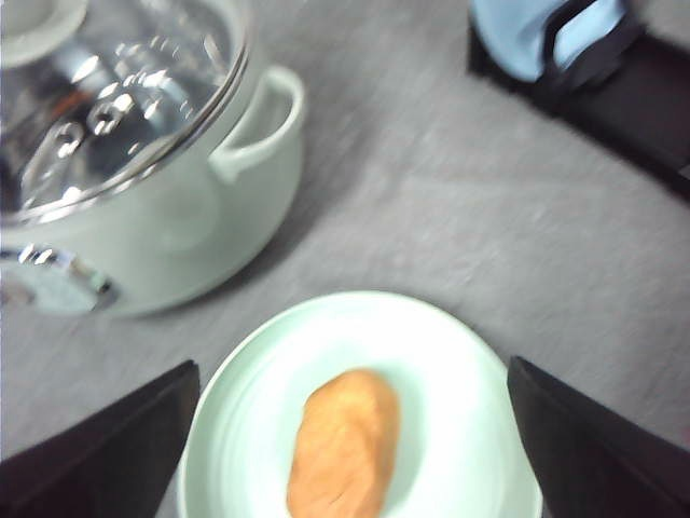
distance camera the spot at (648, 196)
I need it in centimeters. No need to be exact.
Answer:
35 cm.
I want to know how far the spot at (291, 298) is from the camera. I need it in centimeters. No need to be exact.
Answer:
36 cm.
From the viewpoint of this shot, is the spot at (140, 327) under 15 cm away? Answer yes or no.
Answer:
No.
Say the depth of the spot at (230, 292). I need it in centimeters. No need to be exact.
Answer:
36 cm.
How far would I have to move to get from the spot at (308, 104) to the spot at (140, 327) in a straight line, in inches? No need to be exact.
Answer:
10 in.
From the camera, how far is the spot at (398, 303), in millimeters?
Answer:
315 mm.
